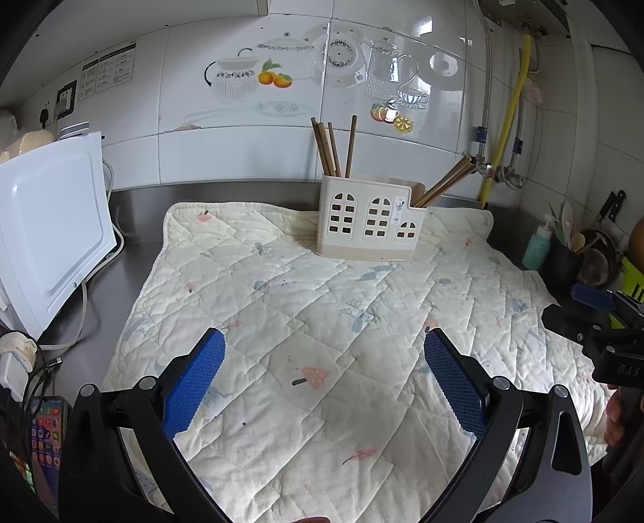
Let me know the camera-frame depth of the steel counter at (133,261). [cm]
~38.4 cm
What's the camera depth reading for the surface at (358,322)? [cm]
~30.1 cm
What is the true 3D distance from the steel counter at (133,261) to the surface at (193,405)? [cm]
~45.6 cm
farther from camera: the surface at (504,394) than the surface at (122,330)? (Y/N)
N
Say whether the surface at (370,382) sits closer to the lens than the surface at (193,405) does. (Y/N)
N
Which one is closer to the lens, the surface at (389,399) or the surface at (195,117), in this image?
The surface at (389,399)
